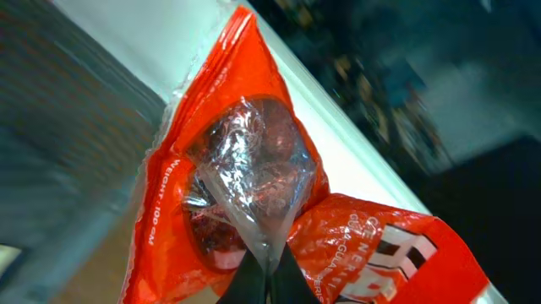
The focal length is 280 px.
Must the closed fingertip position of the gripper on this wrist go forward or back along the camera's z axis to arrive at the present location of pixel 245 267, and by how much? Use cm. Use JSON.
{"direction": "back", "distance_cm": 2.5}

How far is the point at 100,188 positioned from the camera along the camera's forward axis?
474mm

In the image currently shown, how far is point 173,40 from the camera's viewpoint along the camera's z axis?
572mm

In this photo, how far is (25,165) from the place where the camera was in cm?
44.6

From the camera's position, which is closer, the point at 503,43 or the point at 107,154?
the point at 107,154

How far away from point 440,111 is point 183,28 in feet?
5.55

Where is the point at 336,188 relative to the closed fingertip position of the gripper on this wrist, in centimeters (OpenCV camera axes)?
(16.3, 5.5, 58.0)

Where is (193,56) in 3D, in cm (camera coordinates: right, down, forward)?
(-16.5, -20.5, 58.1)

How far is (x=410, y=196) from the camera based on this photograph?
2.170ft

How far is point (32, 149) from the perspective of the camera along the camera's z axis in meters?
0.45

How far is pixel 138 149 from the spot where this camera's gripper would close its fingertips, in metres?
0.37

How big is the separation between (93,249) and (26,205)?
12.7 cm

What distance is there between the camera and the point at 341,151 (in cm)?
61.7

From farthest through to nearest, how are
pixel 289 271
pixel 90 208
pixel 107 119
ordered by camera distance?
pixel 90 208, pixel 107 119, pixel 289 271

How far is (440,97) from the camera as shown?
166.7cm

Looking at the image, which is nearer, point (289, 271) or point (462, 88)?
point (289, 271)

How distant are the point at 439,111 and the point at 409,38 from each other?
0.50m

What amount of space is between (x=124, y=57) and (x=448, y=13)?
5.315 ft

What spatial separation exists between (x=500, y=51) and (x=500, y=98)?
0.28 meters

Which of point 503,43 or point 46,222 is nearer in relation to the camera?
point 46,222

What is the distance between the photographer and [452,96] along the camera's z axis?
165.3 centimetres

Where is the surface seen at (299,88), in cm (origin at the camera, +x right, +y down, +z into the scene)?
(5.9, -13.1, 56.1)

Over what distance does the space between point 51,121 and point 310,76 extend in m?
0.45

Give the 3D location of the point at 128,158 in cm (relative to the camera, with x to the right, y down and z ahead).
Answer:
(-21.8, 0.9, 42.0)

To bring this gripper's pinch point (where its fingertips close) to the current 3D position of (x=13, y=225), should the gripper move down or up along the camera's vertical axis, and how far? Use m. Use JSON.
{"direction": "down", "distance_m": 0.074}

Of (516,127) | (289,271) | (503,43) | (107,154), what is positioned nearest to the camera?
(289,271)

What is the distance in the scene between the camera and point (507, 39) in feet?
4.78
